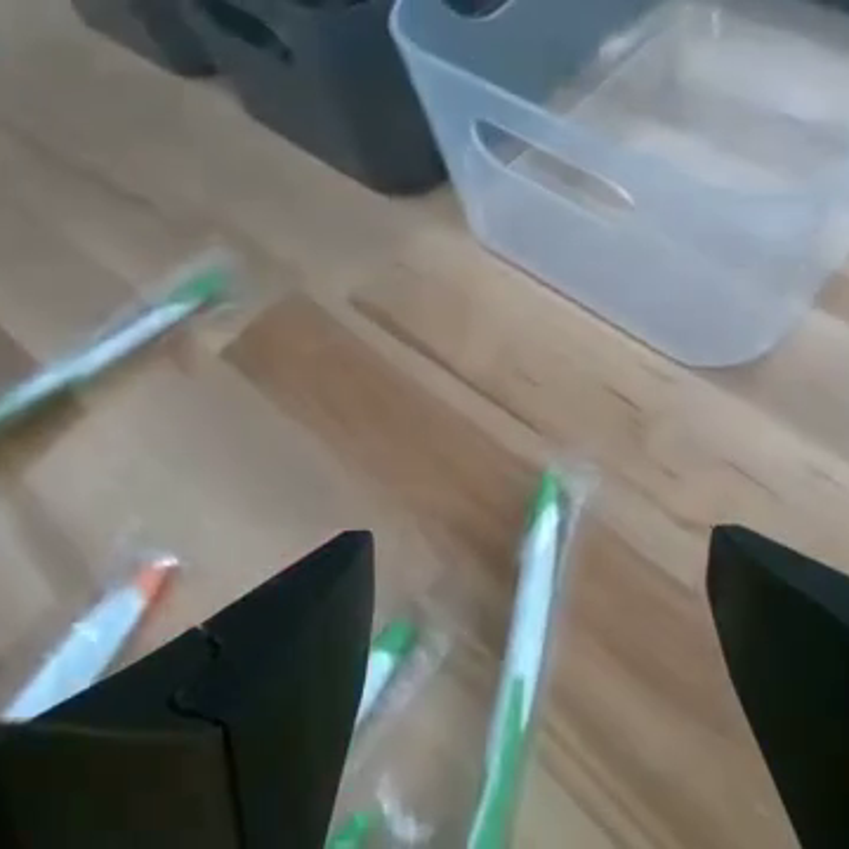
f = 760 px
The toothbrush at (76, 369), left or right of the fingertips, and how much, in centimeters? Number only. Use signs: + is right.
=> -15.4
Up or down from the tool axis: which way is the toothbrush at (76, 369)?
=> down
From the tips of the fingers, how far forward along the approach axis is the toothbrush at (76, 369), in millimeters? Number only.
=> 167
